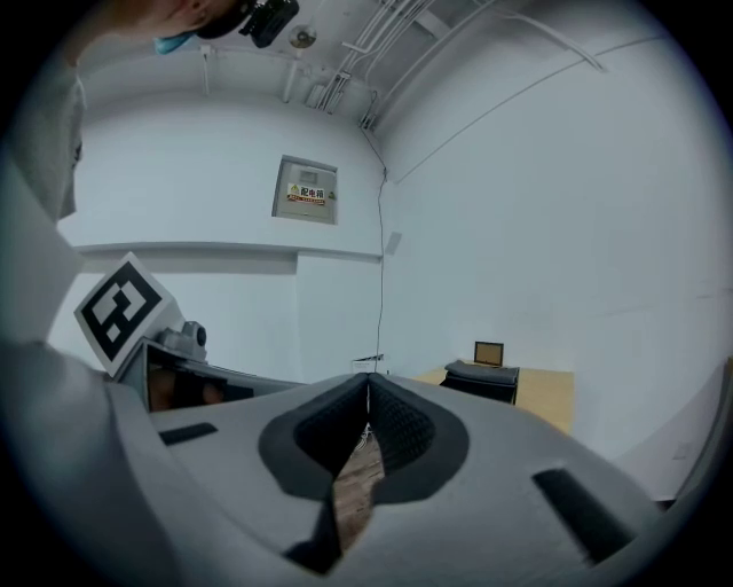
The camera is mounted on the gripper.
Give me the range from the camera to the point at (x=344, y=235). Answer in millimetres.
1216 mm

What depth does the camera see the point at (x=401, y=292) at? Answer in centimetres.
133.6 cm

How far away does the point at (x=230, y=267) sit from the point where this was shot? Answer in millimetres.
938 mm

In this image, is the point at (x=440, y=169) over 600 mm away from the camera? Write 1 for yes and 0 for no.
1

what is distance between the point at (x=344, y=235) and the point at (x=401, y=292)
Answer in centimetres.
61.5 cm

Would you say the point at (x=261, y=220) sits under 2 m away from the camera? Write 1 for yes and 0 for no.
1

